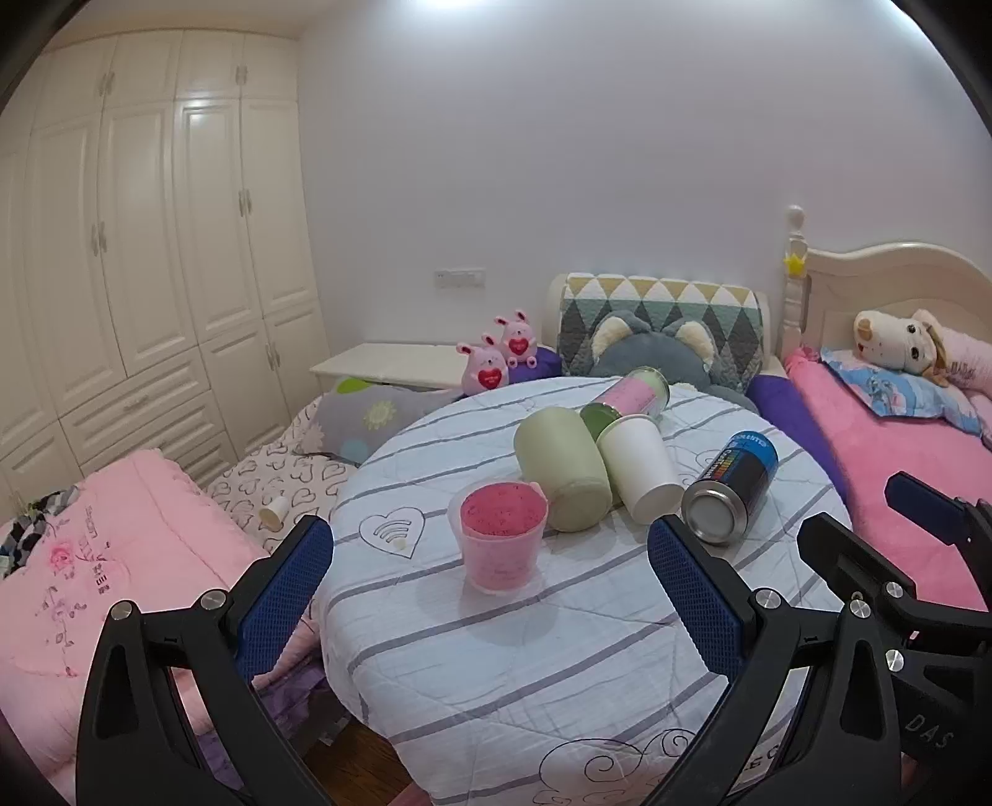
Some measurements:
<question>Depth estimate for the green cup near (x=556, y=449), please. Use inches. Round it. Just the number.</question>
<answer>13</answer>
<question>i need the depth for the white paper cup near (x=632, y=446)
Use inches. Round it. Just the number.</question>
<answer>13</answer>
